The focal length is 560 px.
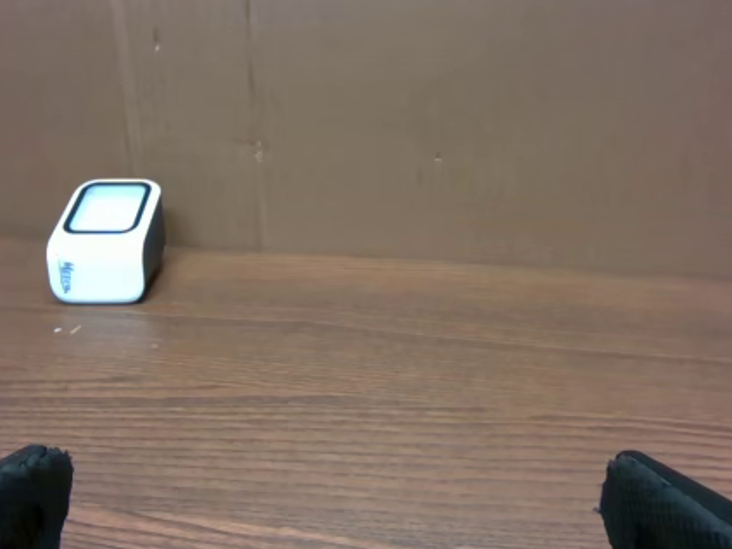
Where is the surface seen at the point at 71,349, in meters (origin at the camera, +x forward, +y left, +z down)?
(0.451, 0.245, 0.063)

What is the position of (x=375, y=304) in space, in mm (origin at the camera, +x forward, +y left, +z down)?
(540, -8, 29)

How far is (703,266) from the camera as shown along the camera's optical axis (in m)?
0.609

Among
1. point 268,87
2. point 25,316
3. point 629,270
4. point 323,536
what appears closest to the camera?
point 323,536

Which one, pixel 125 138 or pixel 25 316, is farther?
pixel 125 138

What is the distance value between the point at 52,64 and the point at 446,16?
413mm

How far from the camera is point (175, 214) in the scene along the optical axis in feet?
2.098

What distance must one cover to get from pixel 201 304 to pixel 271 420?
0.187 metres

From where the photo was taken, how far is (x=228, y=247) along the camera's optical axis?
651 millimetres

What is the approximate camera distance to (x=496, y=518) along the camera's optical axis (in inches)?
12.44

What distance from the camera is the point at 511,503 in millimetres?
327

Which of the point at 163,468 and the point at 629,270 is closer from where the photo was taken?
the point at 163,468

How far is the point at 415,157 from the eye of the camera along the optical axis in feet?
1.925

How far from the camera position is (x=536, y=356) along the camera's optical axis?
46.7cm

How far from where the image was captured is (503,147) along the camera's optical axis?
0.574m

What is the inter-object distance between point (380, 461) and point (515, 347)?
18.0cm

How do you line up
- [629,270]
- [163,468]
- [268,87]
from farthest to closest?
[629,270] > [268,87] > [163,468]

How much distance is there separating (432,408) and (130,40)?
0.472 metres

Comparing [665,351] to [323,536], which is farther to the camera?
[665,351]

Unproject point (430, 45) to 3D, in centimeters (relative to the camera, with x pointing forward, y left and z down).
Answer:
(53.9, -6.1, -21.9)

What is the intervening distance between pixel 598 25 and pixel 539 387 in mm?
335

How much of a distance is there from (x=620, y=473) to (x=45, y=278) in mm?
608

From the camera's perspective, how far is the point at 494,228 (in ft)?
2.007
